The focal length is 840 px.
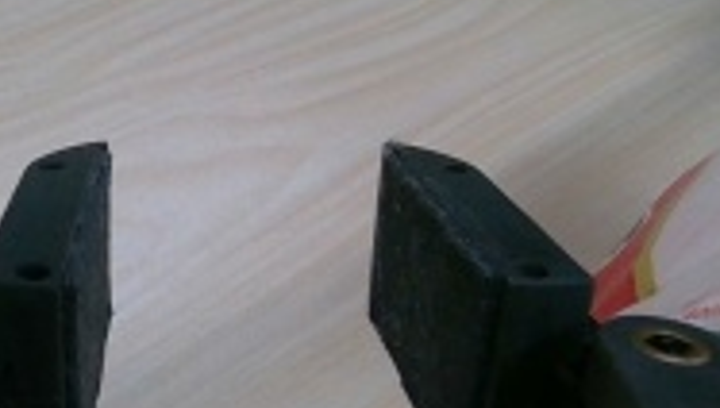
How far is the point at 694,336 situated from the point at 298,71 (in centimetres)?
21.5

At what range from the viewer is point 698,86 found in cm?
35.8

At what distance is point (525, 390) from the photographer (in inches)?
3.36

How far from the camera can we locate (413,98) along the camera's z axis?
0.29 metres

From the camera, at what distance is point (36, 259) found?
7.9cm

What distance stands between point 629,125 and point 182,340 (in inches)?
7.64

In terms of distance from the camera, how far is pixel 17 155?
22.2 cm

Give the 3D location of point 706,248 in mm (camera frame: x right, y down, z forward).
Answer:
(71, 9, 194)

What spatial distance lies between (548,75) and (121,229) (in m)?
0.18

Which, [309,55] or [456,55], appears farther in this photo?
[456,55]

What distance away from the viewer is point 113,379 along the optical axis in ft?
0.64

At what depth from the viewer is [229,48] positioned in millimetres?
278

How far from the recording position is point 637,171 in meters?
0.31

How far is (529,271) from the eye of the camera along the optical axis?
0.279ft

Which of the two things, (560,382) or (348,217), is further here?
(348,217)

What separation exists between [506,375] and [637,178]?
0.24 m

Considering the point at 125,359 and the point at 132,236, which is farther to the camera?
the point at 132,236

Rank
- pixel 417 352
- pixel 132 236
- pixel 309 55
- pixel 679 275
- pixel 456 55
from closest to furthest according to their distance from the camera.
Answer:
pixel 417 352 < pixel 679 275 < pixel 132 236 < pixel 309 55 < pixel 456 55

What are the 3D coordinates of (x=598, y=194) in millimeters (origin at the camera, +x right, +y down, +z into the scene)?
(77, -3, 299)

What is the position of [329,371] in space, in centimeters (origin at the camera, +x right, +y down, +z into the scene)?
(-0.9, 4.3, 21.9)

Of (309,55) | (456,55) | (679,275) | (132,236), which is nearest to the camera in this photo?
(679,275)

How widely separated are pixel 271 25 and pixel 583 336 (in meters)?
0.23

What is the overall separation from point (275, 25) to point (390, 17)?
4.7 cm
